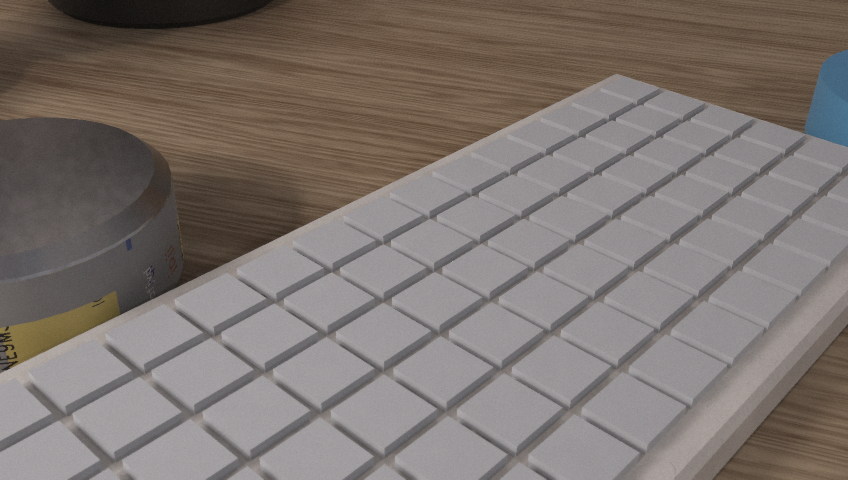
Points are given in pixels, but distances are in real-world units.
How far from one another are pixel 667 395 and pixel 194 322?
113 mm

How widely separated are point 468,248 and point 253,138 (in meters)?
0.124

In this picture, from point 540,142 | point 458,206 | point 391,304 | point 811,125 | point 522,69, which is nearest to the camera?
point 391,304

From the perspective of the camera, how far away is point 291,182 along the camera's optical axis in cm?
31.0

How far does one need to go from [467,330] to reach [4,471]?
4.04 inches

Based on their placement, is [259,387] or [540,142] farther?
[540,142]

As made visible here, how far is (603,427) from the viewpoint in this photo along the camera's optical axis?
192mm

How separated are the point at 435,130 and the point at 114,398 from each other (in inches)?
7.33

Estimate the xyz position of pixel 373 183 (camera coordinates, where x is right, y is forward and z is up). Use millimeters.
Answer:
(-17, 311, 19)

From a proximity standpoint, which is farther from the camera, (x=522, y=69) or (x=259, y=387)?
(x=522, y=69)

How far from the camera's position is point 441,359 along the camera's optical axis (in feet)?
0.677

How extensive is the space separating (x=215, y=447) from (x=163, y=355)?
0.111 feet

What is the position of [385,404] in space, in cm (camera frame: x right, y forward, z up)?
(-0.8, 19.3, -3.5)

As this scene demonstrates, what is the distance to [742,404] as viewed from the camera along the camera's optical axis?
20.0 cm

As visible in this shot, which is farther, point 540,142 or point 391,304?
point 540,142

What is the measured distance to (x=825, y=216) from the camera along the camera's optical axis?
0.265m

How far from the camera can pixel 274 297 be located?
228mm

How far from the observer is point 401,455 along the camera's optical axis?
18.1 centimetres

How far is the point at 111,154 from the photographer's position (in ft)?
0.817

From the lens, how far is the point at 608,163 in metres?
0.294

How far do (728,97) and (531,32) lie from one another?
0.107m

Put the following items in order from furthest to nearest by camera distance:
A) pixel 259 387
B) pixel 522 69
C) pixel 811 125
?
1. pixel 522 69
2. pixel 811 125
3. pixel 259 387

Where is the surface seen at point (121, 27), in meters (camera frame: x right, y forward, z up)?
(-0.146, 0.436, 0.102)
